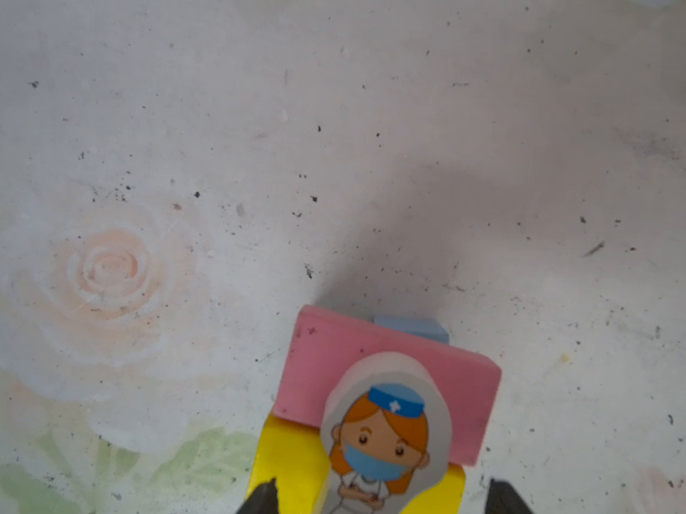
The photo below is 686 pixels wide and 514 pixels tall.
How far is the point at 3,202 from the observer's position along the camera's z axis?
192 millimetres

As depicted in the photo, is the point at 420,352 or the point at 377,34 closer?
the point at 420,352

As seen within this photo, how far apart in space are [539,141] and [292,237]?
0.120m

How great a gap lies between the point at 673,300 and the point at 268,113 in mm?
206

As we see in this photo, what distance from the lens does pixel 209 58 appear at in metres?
0.185

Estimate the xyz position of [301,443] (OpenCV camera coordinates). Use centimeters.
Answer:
(-1.1, 4.9, 11.2)

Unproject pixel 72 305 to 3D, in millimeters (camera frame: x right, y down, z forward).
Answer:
(-119, 21, 192)

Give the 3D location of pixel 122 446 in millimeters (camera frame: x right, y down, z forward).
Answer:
(-100, 82, 193)

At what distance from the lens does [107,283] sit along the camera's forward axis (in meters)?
0.190

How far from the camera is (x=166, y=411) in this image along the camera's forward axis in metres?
0.191

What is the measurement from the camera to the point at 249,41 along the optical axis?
18.4 centimetres

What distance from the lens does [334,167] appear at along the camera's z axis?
0.601ft

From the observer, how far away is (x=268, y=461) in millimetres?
113

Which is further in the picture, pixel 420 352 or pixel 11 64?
pixel 11 64

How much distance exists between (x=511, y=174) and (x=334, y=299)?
3.84 inches

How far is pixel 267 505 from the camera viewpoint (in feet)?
0.276

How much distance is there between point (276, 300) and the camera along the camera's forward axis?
0.187 meters

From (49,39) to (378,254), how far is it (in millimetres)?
164

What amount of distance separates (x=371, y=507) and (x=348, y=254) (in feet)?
0.348

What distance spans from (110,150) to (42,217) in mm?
41

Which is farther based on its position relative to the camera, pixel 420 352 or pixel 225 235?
pixel 225 235
